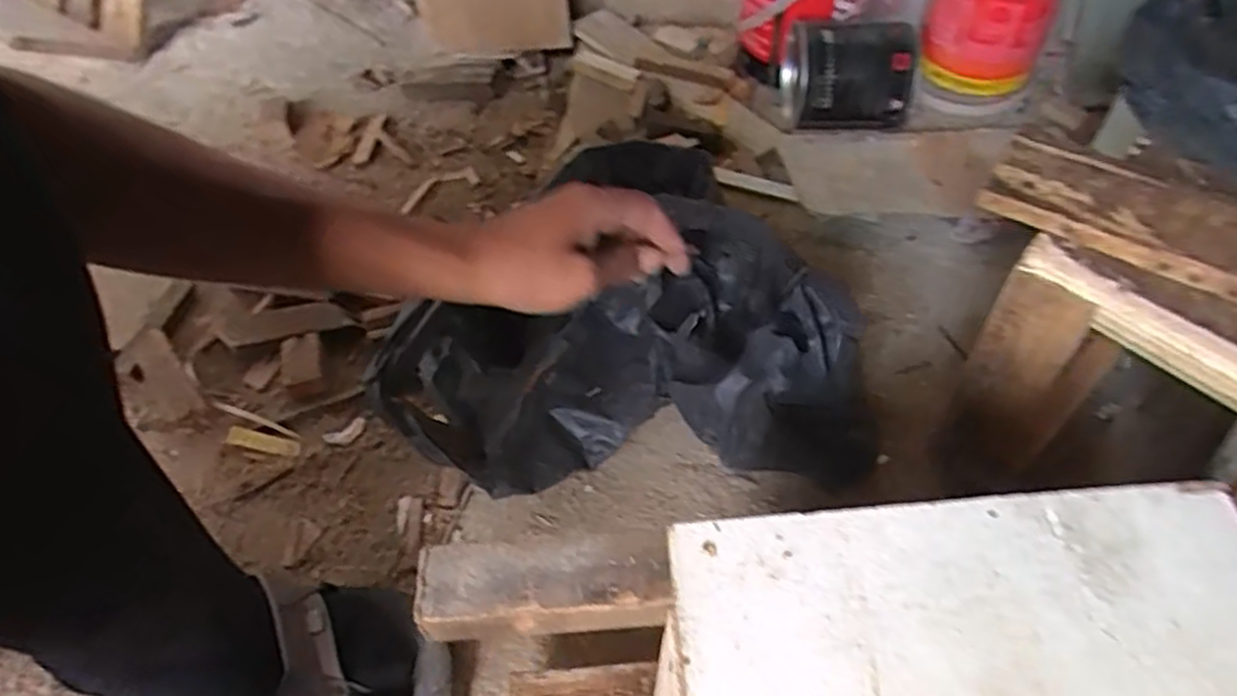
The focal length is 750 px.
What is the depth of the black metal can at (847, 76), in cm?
83.6
